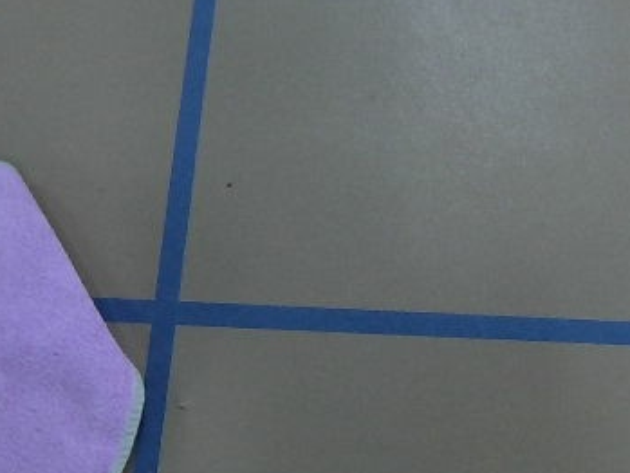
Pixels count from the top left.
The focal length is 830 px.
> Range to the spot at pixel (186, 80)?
About 384 mm
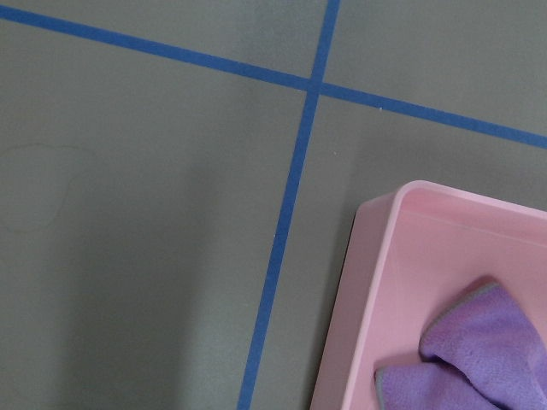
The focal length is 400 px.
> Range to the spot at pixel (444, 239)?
About 322 mm
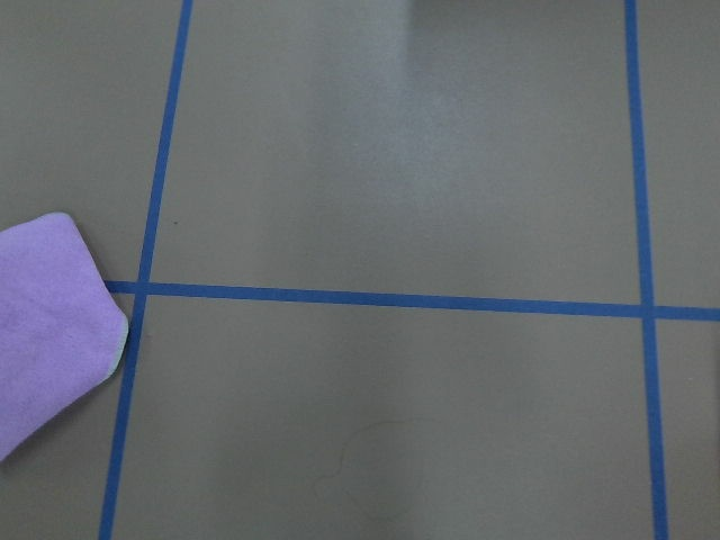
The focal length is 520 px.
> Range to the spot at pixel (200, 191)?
About 443 mm
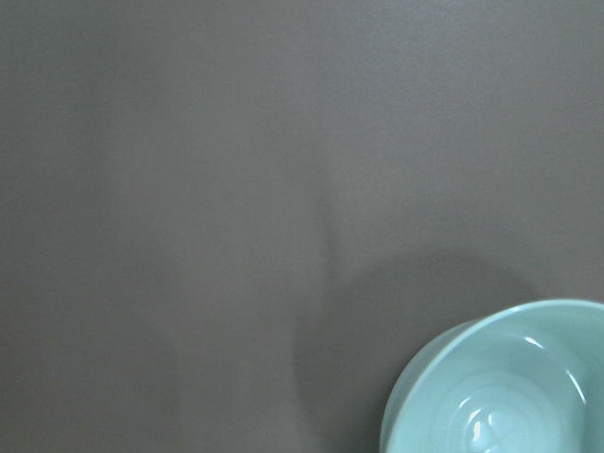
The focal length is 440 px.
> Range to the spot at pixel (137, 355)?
About 170 mm
